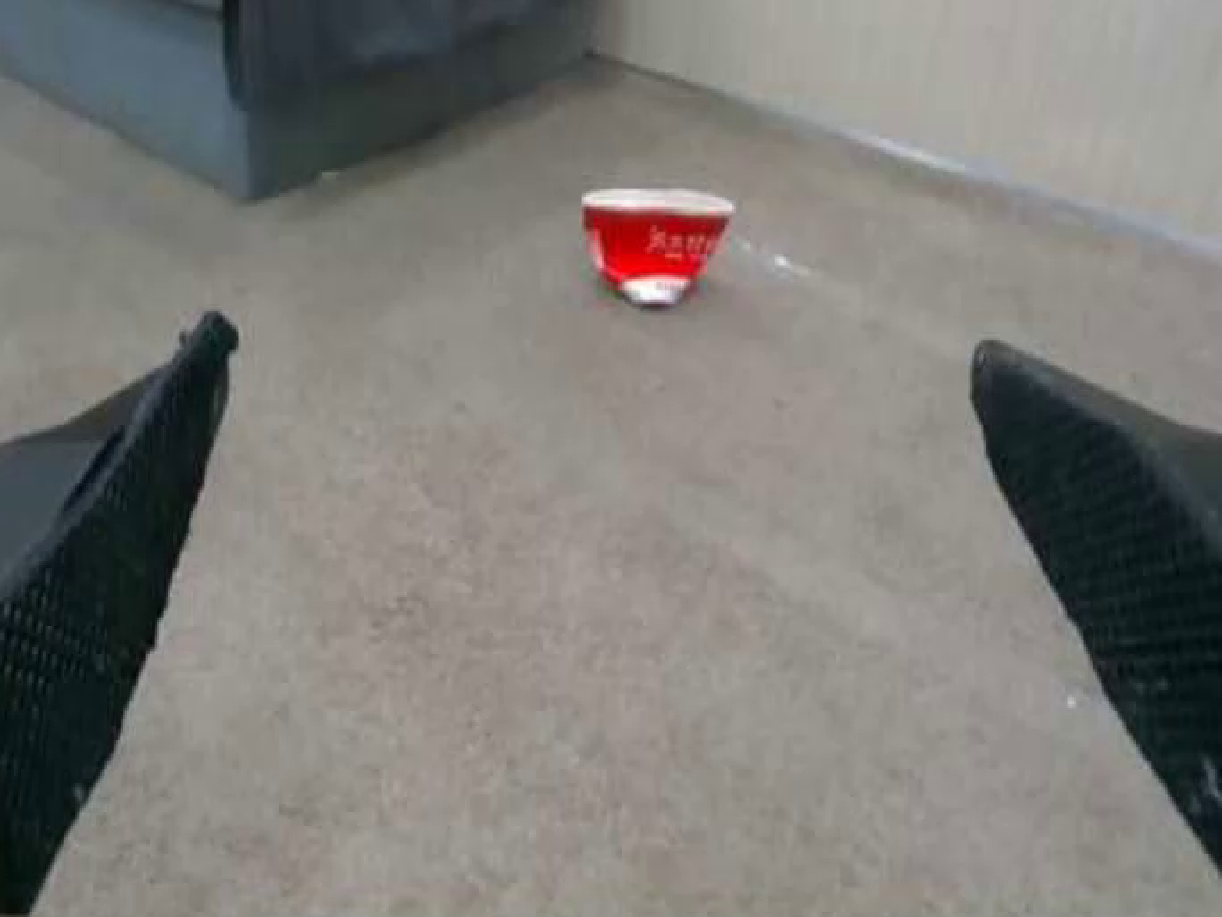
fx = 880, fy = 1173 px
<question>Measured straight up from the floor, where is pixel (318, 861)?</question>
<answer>Its height is 0.0 cm.</answer>
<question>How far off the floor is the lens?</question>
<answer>It's 37.6 cm up.</answer>
